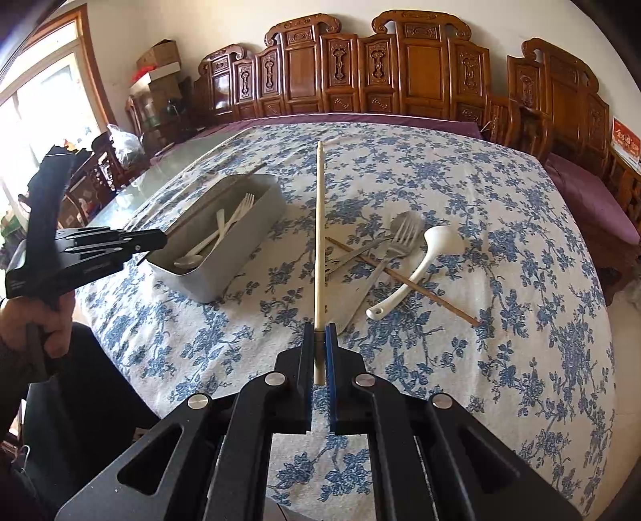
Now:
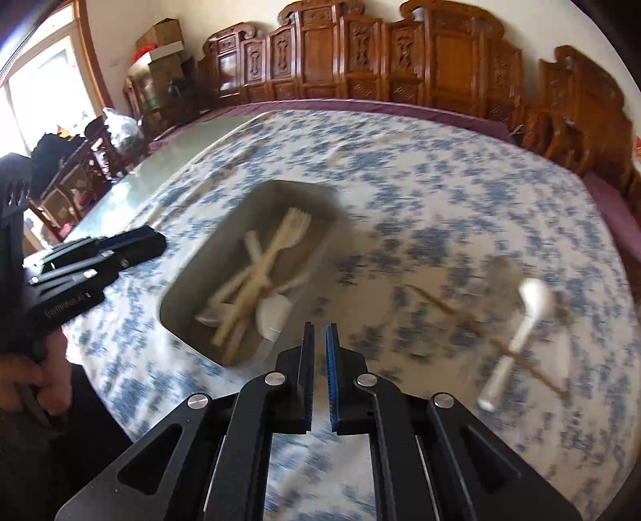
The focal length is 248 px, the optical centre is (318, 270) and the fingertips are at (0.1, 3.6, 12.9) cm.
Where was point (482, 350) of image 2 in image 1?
[379, 278]
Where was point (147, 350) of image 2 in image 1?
[136, 294]
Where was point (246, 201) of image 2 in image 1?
[210, 190]
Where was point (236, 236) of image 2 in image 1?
[207, 213]
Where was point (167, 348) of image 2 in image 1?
[150, 289]
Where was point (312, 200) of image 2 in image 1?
[258, 186]
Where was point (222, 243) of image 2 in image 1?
[199, 219]
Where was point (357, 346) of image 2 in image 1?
[273, 274]
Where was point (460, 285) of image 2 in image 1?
[365, 235]
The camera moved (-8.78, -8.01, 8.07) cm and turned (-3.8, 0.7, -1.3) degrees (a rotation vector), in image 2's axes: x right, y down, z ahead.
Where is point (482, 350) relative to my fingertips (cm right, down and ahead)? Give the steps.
Same point in image 1: (379, 278)
Lens distortion: too large to triangulate
Depth by eye: about 18.0 cm
Right of the camera: about 14.9 cm
Down from the camera: about 7.3 cm
From the fingertips = (right, down, depth) - fingertips = (14.9, 7.3, 18.0) - (0.1, 3.6, 12.9) = (14.8, 3.7, 5.1) cm
If I closed now, would that point be between the fingertips? no
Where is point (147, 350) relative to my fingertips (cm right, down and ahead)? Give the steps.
Same point in image 1: (136, 294)
Lens distortion: too large to triangulate
Depth by eye: about 22.1 cm
Right of the camera: about -19.6 cm
Down from the camera: about 9.1 cm
From the fingertips = (right, down, depth) - fingertips = (-19.6, 9.1, 22.1) - (0.1, 3.6, 12.9) = (-19.7, 5.5, 9.2) cm
If I closed now, would that point be between the fingertips? no
